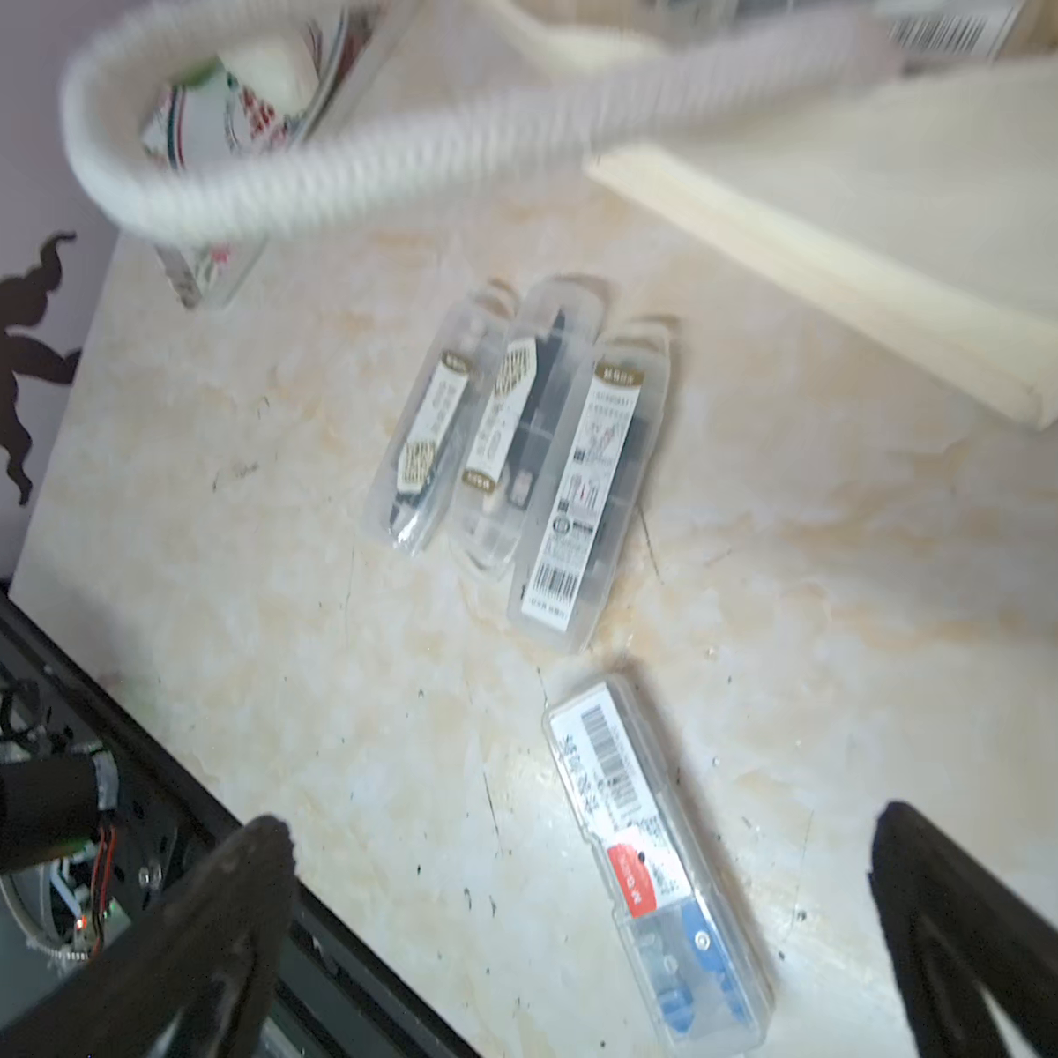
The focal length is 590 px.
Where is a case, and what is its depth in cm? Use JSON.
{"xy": [701, 979], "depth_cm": 21.1}
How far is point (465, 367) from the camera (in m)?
0.303
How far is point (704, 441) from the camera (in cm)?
25.8
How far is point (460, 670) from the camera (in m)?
0.299
